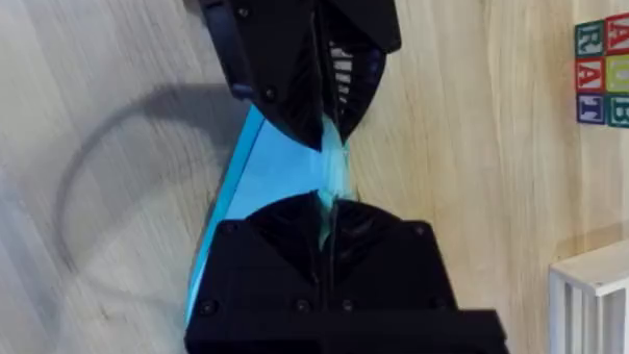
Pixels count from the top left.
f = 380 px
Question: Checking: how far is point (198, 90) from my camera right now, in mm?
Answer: 268 millimeters

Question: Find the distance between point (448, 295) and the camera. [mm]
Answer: 123 millimeters

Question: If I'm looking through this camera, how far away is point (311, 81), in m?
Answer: 0.190 meters

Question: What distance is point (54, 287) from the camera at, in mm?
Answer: 273 millimeters

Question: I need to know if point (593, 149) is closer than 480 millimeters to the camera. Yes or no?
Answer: yes

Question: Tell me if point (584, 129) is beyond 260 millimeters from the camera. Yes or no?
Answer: yes

